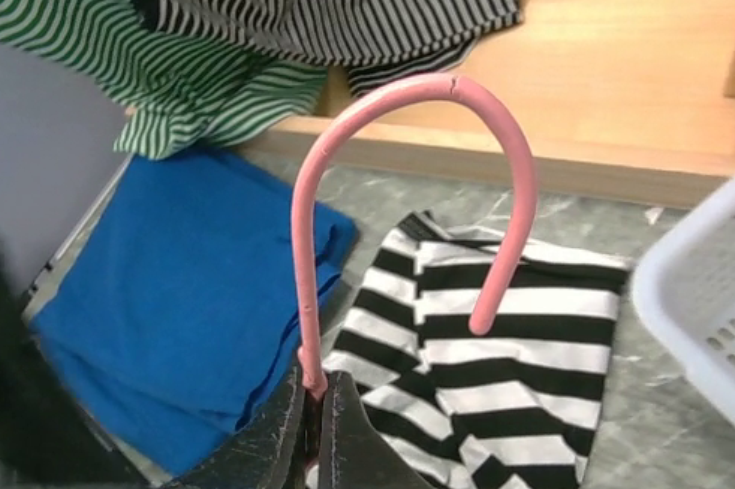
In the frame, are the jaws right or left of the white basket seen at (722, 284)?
left
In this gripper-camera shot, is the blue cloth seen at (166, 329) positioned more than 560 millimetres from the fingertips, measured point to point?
nope
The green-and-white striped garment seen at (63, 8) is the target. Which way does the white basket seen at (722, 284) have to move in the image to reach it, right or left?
left
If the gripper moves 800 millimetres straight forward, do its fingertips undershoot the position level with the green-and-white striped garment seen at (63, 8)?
nope
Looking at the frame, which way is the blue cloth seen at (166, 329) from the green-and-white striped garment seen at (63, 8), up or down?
down
